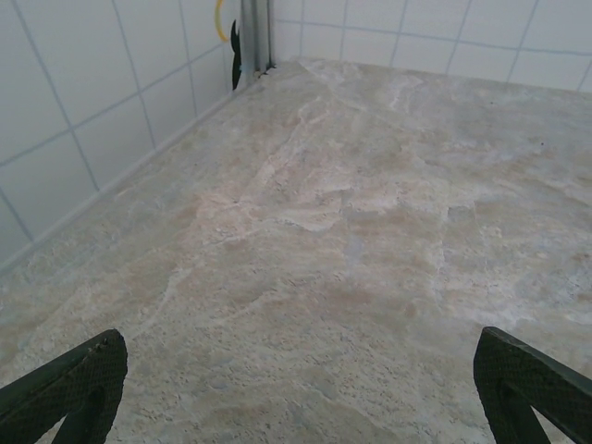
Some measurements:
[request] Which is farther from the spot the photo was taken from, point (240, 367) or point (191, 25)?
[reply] point (191, 25)
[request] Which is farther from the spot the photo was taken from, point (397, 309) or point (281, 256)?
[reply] point (281, 256)
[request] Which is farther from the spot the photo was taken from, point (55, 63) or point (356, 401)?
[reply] point (55, 63)
